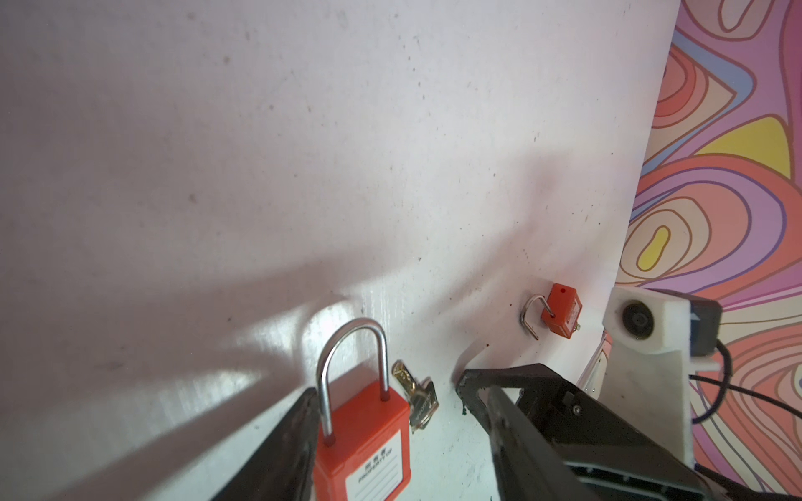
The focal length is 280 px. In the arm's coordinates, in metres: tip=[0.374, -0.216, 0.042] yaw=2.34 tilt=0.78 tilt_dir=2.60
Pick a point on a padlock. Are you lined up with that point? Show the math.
Padlock: pixel (363, 456)
Where the gripper would land if lowered vertically: (348, 361)
Error right in the picture ≈ -0.007 m (measured in the arm's xy plane; from this camera angle, the point appears right of the landing spot)
Error up in the picture ≈ -0.023 m
Picture right, in the arm's axes = (cos(yaw), sin(yaw)) = (cos(2.34), sin(2.34)) = (-0.696, 0.718)
Picture up, in the arm's axes = (-sin(yaw), cos(yaw)) = (-0.718, -0.696)
Move = error right × picture right + error up × picture up = -0.007 × (-0.696, 0.718) + (-0.023) × (-0.718, -0.696) = (0.021, 0.011) m
Target = tip + move = (0.374, -0.216) + (0.021, 0.011) = (0.395, -0.205) m
Distance to move = √(0.021² + 0.011²) = 0.024 m
Lined up (within 0.02 m)? 0.024 ≥ 0.02, so no
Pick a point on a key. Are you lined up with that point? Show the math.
Key: pixel (421, 395)
Where the gripper would land if lowered vertically: (348, 361)
Error right in the picture ≈ 0.044 m
Error up in the picture ≈ -0.042 m
Picture right, in the arm's axes = (cos(yaw), sin(yaw)) = (cos(2.34), sin(2.34)) = (-0.696, 0.718)
Picture up, in the arm's axes = (-sin(yaw), cos(yaw)) = (-0.718, -0.696)
Move = error right × picture right + error up × picture up = 0.044 × (-0.696, 0.718) + (-0.042) × (-0.718, -0.696) = (0.000, 0.061) m
Target = tip + move = (0.374, -0.216) + (0.000, 0.061) = (0.374, -0.155) m
Distance to move = √(0.000² + 0.061²) = 0.061 m
Lined up (within 0.02 m)? 0.061 ≥ 0.02, so no
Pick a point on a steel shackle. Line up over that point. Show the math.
Steel shackle: pixel (357, 324)
Where the gripper would land if lowered vertically: (348, 361)
Error right in the picture ≈ 0.002 m
Error up in the picture ≈ 0.018 m
Picture right, in the arm's axes = (cos(yaw), sin(yaw)) = (cos(2.34), sin(2.34)) = (-0.696, 0.718)
Picture up, in the arm's axes = (-sin(yaw), cos(yaw)) = (-0.718, -0.696)
Move = error right × picture right + error up × picture up = 0.002 × (-0.696, 0.718) + 0.018 × (-0.718, -0.696) = (-0.014, -0.011) m
Target = tip + move = (0.374, -0.216) + (-0.014, -0.011) = (0.360, -0.227) m
Distance to move = √((-0.014)² + (-0.011)²) = 0.018 m
Lined up to begin with (within 0.02 m)? 0.018 < 0.02, so yes
